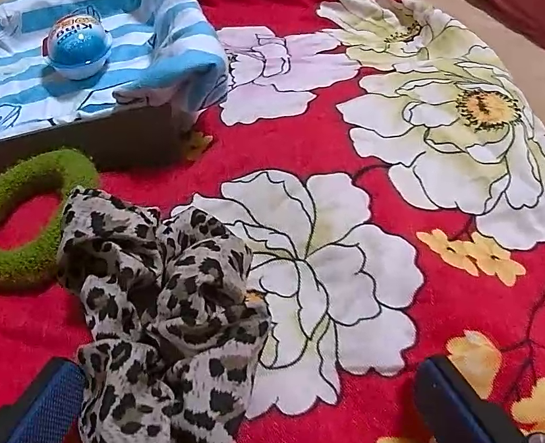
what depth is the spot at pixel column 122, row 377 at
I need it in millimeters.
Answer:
97 millimeters, roughly.
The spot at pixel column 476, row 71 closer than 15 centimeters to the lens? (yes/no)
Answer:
no
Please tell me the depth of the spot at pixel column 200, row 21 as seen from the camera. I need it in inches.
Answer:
7.9 inches.
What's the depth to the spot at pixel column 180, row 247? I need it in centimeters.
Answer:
12.8 centimeters.
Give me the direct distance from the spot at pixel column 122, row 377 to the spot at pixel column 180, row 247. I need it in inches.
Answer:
1.8 inches or so.
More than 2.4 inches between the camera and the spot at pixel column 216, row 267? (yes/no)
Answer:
yes
